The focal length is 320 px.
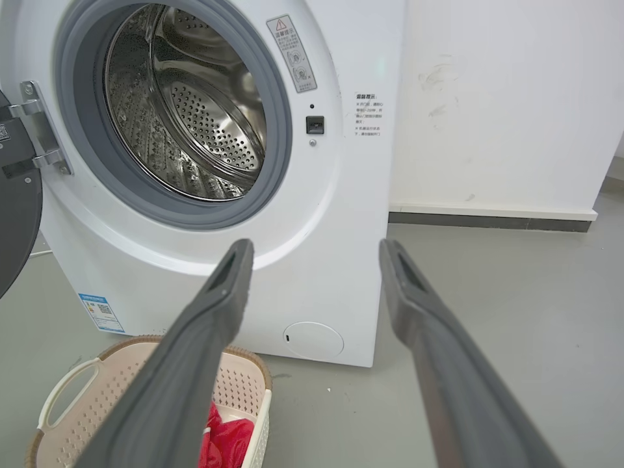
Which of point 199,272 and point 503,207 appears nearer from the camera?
point 199,272

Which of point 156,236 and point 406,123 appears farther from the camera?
point 406,123

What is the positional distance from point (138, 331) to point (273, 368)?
1.008 ft

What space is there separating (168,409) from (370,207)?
39.1 centimetres

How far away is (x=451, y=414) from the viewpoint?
2.46 inches

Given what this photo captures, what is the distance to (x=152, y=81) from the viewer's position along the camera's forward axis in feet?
2.543

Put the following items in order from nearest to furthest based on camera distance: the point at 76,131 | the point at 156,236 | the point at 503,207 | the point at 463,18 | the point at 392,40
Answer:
the point at 392,40 → the point at 76,131 → the point at 156,236 → the point at 463,18 → the point at 503,207

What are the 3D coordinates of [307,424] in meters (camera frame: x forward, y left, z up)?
(0.571, 0.010, -0.339)

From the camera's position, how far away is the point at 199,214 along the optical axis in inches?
20.60

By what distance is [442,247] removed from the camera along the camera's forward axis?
982mm

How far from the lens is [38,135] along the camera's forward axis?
1.520 ft

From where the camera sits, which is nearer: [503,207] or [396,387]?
[396,387]

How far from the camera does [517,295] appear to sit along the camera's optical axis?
806mm

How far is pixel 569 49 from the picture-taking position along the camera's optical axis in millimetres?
780

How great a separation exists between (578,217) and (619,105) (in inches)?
12.82

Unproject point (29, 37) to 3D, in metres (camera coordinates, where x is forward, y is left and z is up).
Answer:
(0.404, 0.376, 0.262)

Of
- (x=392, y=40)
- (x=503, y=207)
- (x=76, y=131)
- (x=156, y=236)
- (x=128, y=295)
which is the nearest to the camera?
(x=392, y=40)

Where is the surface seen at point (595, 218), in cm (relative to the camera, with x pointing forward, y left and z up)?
(96.6, -86.8, 4.7)

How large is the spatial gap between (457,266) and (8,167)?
0.976 m

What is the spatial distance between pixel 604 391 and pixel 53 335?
1195mm

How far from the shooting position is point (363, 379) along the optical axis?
2.099ft

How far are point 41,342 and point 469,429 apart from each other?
98.7cm

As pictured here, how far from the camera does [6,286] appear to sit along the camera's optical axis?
46.9 centimetres
